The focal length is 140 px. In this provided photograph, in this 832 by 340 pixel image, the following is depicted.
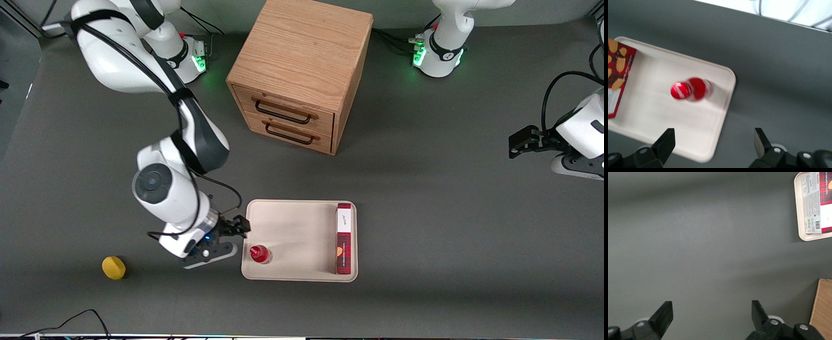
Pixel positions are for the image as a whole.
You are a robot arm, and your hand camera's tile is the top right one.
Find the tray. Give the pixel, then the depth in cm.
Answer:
(660,115), 38.5 cm

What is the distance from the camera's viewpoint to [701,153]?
1.226 feet

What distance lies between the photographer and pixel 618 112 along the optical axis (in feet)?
1.285

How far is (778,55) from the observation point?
37.3 centimetres

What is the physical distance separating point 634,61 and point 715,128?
0.307 metres

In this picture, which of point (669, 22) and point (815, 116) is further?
point (669, 22)

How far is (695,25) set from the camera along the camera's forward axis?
388 mm

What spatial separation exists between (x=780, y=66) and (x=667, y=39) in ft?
1.088

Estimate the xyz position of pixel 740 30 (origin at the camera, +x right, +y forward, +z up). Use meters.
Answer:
(0.054, 0.380, 0.152)

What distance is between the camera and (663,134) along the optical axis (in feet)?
0.408

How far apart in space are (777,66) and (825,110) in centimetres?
17.4

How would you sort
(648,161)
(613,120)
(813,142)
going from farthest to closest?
1. (613,120)
2. (813,142)
3. (648,161)

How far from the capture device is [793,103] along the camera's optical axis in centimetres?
36.5

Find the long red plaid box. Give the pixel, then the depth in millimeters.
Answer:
(616, 74), 350 millimeters

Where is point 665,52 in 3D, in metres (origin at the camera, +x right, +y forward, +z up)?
(-0.165, 0.390, 0.092)

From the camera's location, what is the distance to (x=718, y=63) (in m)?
0.380

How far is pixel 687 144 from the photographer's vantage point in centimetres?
37.7

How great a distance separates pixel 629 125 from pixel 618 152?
0.268 ft

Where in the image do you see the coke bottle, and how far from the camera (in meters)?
(691, 89), 0.227 meters

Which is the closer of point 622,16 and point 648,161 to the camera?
point 648,161
